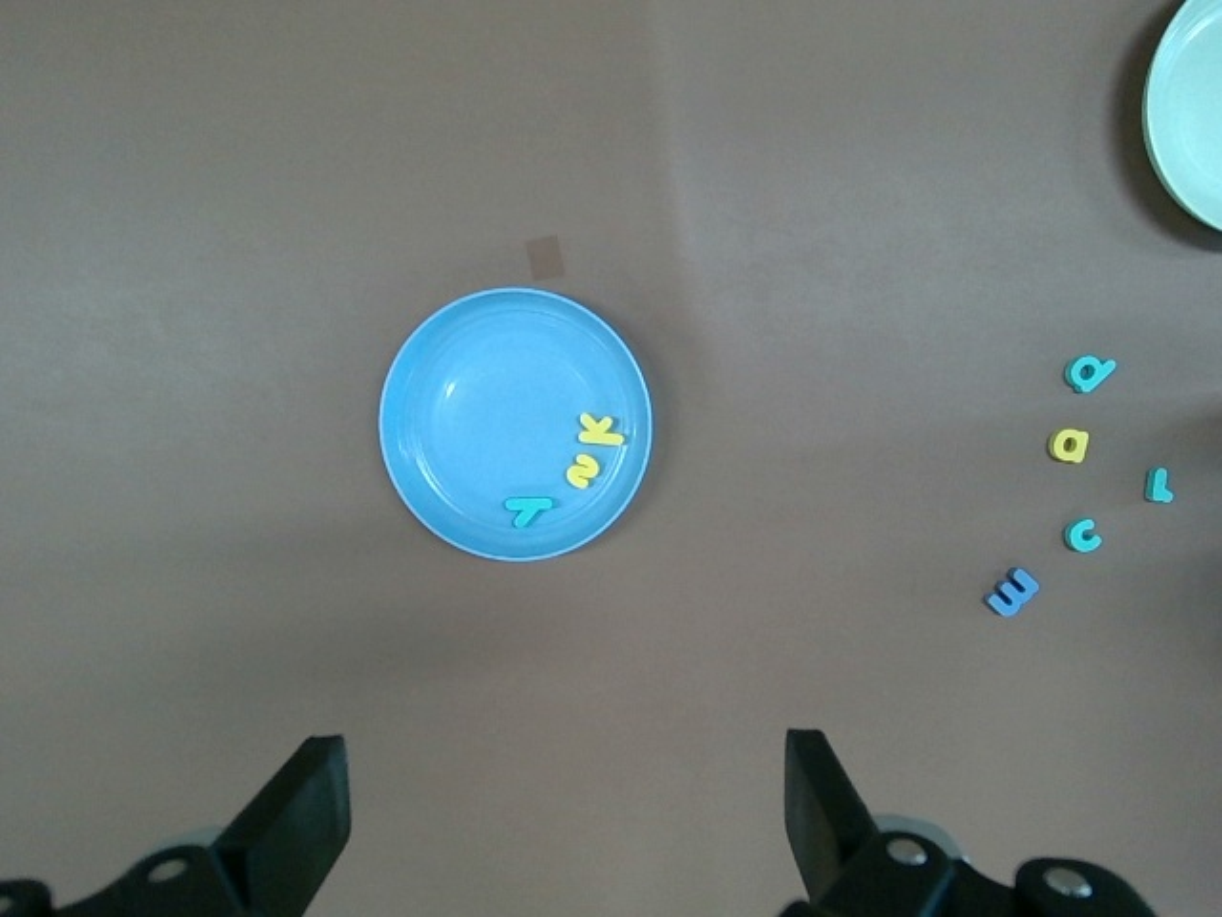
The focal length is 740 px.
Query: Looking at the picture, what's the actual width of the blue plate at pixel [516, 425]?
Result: 7.8 inches
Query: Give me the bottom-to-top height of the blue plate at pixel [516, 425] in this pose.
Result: 0.8 inches
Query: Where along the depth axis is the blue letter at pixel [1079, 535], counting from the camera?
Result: 22.3 inches
